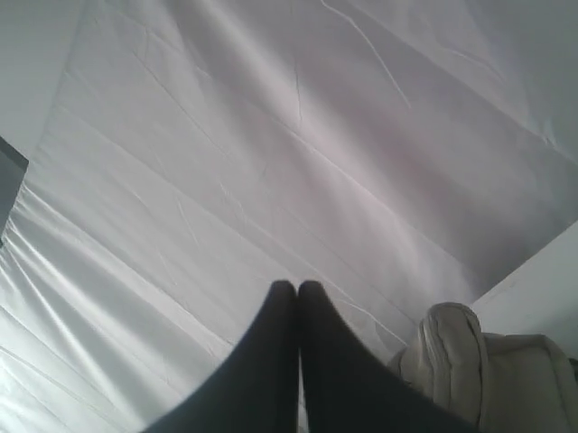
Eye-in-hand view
Input: Q: distance between the surface at 191,349 and the bag located at 470,362, in millimetres? Roughly is fine.
Output: About 813 millimetres.
Input: Q: distance between the surface at 543,386 and the surface at 121,319, in millimetres? Roughly is fine.
Output: About 955 millimetres.
Input: Q: distance between the surface at 511,200 and the surface at 356,253, in millimetres? Roughly is fine.
Output: About 295 millimetres.
Input: Q: distance between the surface at 25,380 and the surface at 457,134, in millimetres? Roughly is fine.
Output: About 1366 millimetres.
Input: Depth of the bag located at 470,362 from the viewer, in millimetres? Roughly is fine.
Output: About 393 millimetres.
Input: How far away from the viewer does the surface at 356,253 sit, in millimetres? Roughly is fine.
Output: About 891 millimetres.
